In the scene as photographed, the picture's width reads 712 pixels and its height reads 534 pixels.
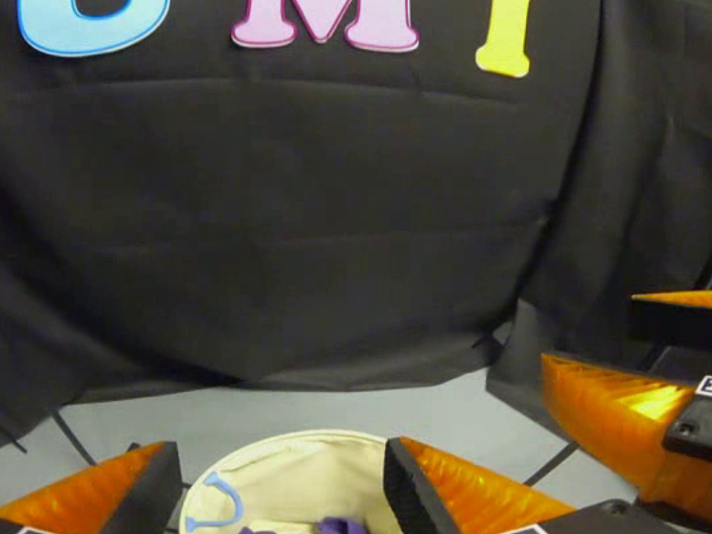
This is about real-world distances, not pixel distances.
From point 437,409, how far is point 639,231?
2.603 feet

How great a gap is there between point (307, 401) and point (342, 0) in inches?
43.49

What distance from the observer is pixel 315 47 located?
64.1 cm

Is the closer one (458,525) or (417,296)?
(458,525)

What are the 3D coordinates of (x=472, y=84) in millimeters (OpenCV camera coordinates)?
(252, -414, 774)

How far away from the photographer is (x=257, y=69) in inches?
24.99

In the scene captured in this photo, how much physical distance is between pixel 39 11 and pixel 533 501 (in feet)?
2.871

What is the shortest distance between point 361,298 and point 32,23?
962 millimetres

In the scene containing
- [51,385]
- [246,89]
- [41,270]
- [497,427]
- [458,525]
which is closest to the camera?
[458,525]

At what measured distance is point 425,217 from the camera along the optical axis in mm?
930

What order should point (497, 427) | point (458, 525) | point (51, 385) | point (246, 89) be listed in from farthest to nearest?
point (497, 427) > point (51, 385) > point (246, 89) > point (458, 525)

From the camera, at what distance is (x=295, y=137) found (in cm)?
72.7

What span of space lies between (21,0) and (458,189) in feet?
3.220

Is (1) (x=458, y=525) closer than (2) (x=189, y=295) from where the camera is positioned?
Yes

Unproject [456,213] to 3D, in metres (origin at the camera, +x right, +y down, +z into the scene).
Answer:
(0.235, -0.137, 0.957)

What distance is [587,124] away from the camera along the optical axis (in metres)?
0.951

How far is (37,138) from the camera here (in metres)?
0.574

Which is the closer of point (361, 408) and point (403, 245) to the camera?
point (403, 245)

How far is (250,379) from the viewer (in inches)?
42.27

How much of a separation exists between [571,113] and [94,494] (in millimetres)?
1154

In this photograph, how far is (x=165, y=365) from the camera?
3.261 ft

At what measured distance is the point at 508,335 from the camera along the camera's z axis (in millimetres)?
1298

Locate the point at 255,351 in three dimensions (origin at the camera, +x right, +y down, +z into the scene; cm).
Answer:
(-24.3, 24.0, 101.1)
